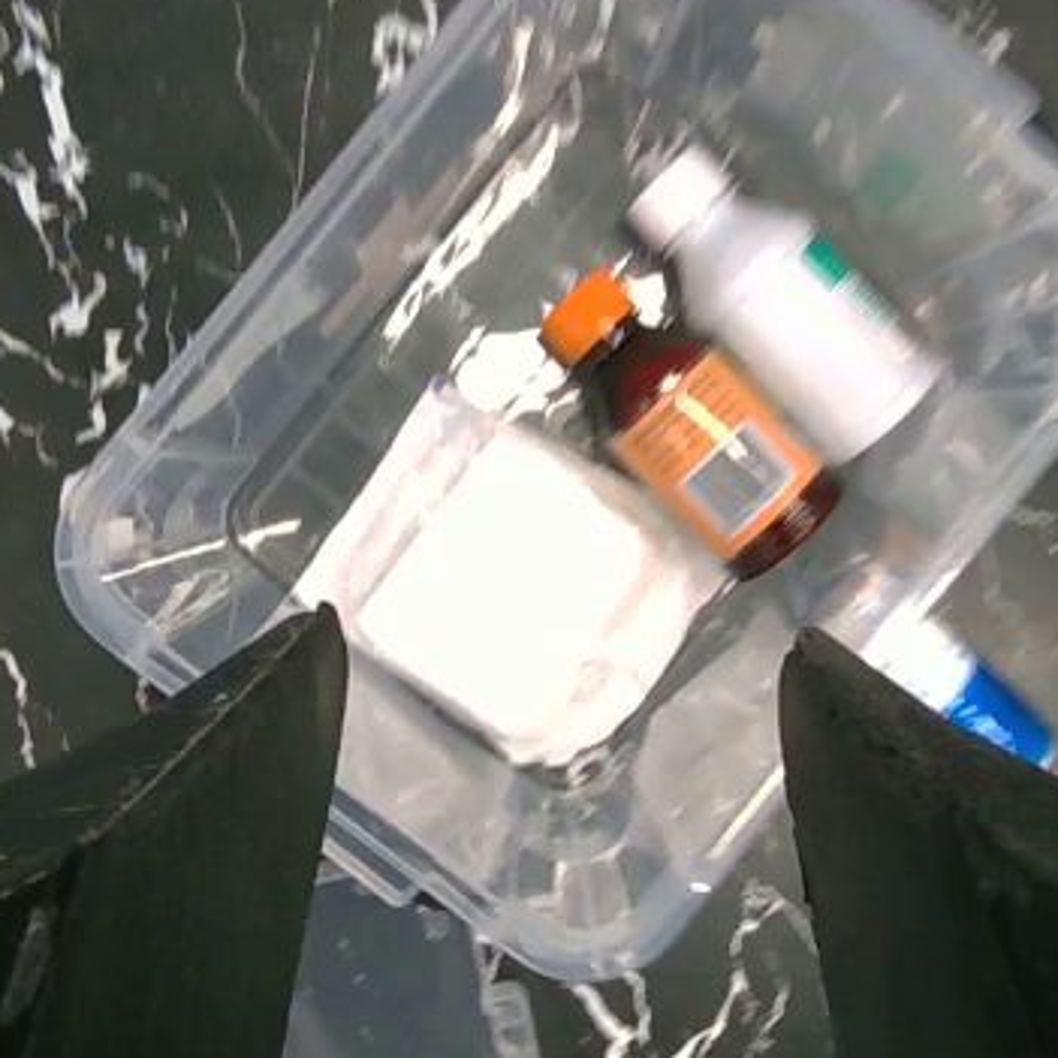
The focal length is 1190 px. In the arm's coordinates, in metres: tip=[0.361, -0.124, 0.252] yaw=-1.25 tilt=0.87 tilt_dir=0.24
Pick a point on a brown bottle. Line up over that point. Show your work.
Brown bottle: at (694, 432)
Spot straight below the gripper: (503, 553)
Gap right in the picture ≈ 0.053 m
Gap up in the picture ≈ 0.036 m
Picture right, in the arm's axes = (cos(yaw), sin(yaw)) = (cos(-1.25), sin(-1.25)) = (0.315, -0.949)
Picture up, in the arm's axes = (-sin(yaw), cos(yaw)) = (0.949, 0.315)
Move = gap right × picture right + gap up × picture up = 0.053 × (0.315, -0.949) + 0.036 × (0.949, 0.315) = (0.051, -0.039) m
Goal = tip + move = (0.361, -0.124) + (0.051, -0.039) = (0.412, -0.163) m
Distance to move = √(0.051² + (-0.039)²) = 0.064 m
Lined up before moving (within 0.02 m)? 0.064 ≥ 0.02, so no
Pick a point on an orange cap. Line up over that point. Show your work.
Orange cap: at (595, 305)
Spot straight below the gripper: (503, 553)
Gap right in the picture ≈ 0.025 m
Gap up in the picture ≈ 0.073 m
Picture right, in the arm's axes = (cos(yaw), sin(yaw)) = (cos(-1.25), sin(-1.25)) = (0.315, -0.949)
Picture up, in the arm's axes = (-sin(yaw), cos(yaw)) = (0.949, 0.315)
Move = gap right × picture right + gap up × picture up = 0.025 × (0.315, -0.949) + 0.073 × (0.949, 0.315) = (0.077, -0.001) m
Goal = tip + move = (0.361, -0.124) + (0.077, -0.001) = (0.438, -0.125) m
Distance to move = √(0.077² + (-0.001)²) = 0.077 m
Lined up before moving (within 0.02 m)? 0.077 ≥ 0.02, so no
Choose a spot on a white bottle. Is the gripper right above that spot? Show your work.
White bottle: at (776, 290)
Spot straight below the gripper: (503, 553)
Gap right in the picture ≈ 0.076 m
Gap up in the picture ≈ 0.076 m
Picture right, in the arm's axes = (cos(yaw), sin(yaw)) = (cos(-1.25), sin(-1.25)) = (0.315, -0.949)
Picture up, in the arm's axes = (-sin(yaw), cos(yaw)) = (0.949, 0.315)
Move = gap right × picture right + gap up × picture up = 0.076 × (0.315, -0.949) + 0.076 × (0.949, 0.315) = (0.096, -0.048) m
Goal = tip + move = (0.361, -0.124) + (0.096, -0.048) = (0.457, -0.172) m
Distance to move = √(0.096² + (-0.048)²) = 0.107 m
Lined up (within 0.02 m)? 0.107 ≥ 0.02, so no
